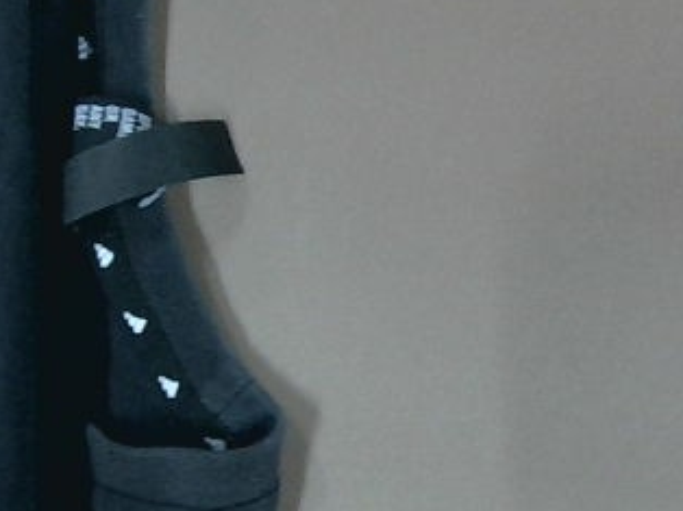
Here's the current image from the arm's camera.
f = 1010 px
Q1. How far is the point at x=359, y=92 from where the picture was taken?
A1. About 28.2 cm.

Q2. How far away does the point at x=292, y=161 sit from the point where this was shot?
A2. About 27.9 cm.

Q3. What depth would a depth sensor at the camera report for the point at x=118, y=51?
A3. About 27.8 cm.

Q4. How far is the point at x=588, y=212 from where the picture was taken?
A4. About 27.1 cm.

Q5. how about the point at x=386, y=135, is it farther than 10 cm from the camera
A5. Yep.

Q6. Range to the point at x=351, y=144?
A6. About 27.9 cm.

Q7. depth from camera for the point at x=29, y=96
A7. About 27.3 cm.

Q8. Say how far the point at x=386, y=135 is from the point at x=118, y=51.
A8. About 7.8 cm.

